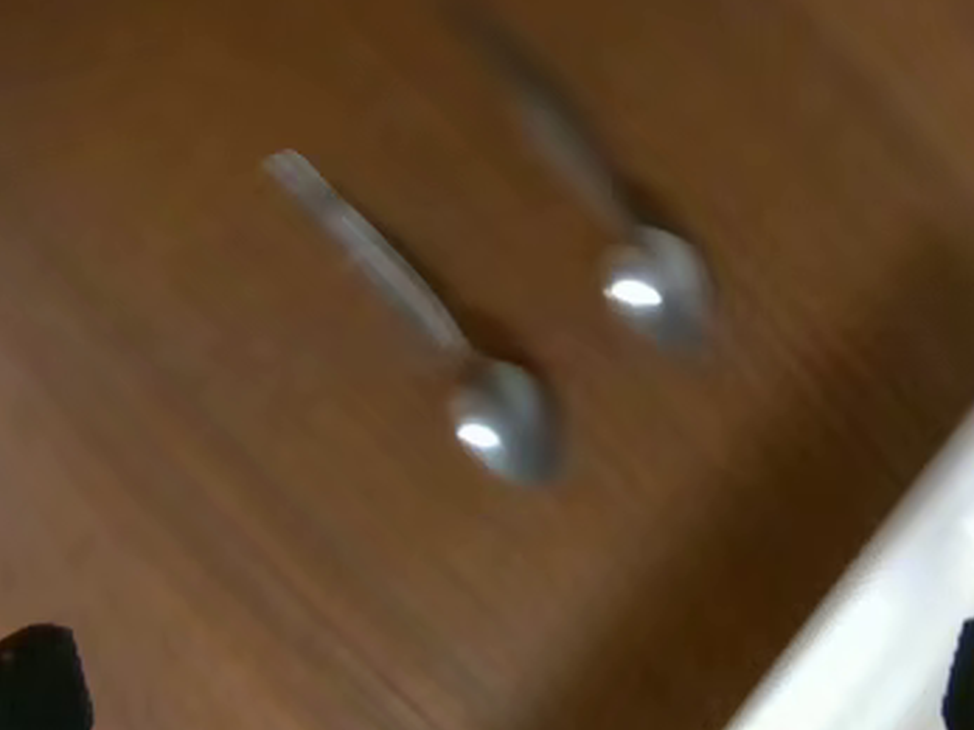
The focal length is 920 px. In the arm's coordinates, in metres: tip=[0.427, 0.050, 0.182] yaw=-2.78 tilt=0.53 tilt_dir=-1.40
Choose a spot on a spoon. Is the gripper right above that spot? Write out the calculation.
Spoon: at (501, 411)
Spot straight below the gripper: (454, 491)
Gap right in the image ≈ 0.014 m
Gap up in the image ≈ 0.026 m
Image right, in the arm's axes = (cos(yaw), sin(yaw)) = (cos(-2.78), sin(-2.78)) = (-0.935, -0.354)
Image up, in the arm's axes = (-sin(yaw), cos(yaw)) = (0.354, -0.935)
Move = gap right × image right + gap up × image up = 0.014 × (-0.935, -0.354) + 0.026 × (0.354, -0.935) = (-0.004, -0.029) m
Target = tip + move = (0.427, 0.050) + (-0.004, -0.029) = (0.423, 0.021) m
Distance to move = √((-0.004)² + (-0.029)²) = 0.029 m
Lined up (within 0.02 m)? 0.029 ≥ 0.02, so no
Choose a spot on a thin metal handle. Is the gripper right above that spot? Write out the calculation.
Thin metal handle: at (399, 284)
Spot straight below the gripper: (454, 491)
Gap right in the image ≈ -0.018 m
Gap up in the image ≈ 0.066 m
Image right, in the arm's axes = (cos(yaw), sin(yaw)) = (cos(-2.78), sin(-2.78)) = (-0.935, -0.354)
Image up, in the arm's axes = (-sin(yaw), cos(yaw)) = (0.354, -0.935)
Move = gap right × image right + gap up × image up = -0.018 × (-0.935, -0.354) + 0.066 × (0.354, -0.935) = (0.040, -0.055) m
Target = tip + move = (0.427, 0.050) + (0.040, -0.055) = (0.467, -0.005) m
Distance to move = √(0.040² + (-0.055)²) = 0.068 m
Lined up (within 0.02 m)? 0.068 ≥ 0.02, so no
